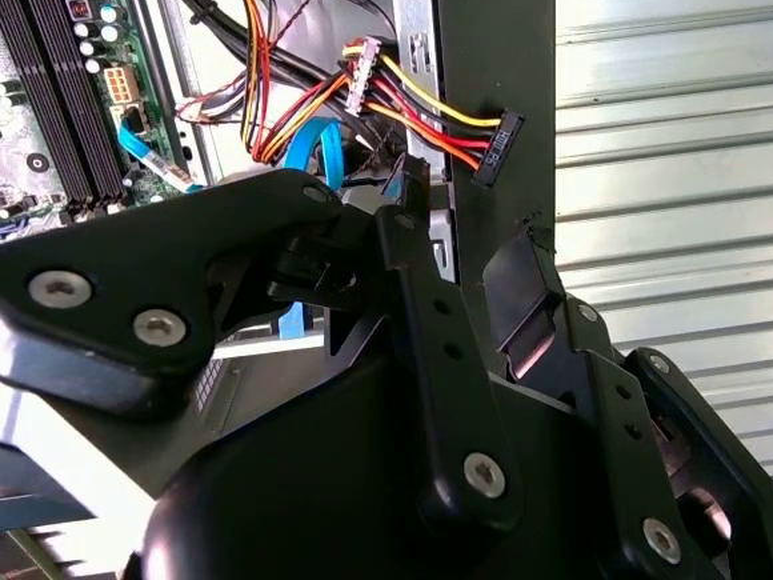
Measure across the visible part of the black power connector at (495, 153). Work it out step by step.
Actual span: about 2.4 cm
Endpoints: (480, 184), (515, 114)
Span in the image = sqrt((515 - 480)^2 + (184 - 114)^2) = 78 px
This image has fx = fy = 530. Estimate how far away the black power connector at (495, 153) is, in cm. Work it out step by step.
Distance from the camera = focal length * actual span / span in the image = 530 * 2.4 / 78 = 16.3 cm
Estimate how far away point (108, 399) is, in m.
0.063
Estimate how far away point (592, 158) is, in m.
0.373
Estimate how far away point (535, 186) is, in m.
0.188
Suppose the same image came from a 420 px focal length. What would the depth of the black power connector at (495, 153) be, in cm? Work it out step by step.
Distance from the camera = focal length * actual span / span in the image = 420 * 2.4 / 78 = 12.9 cm
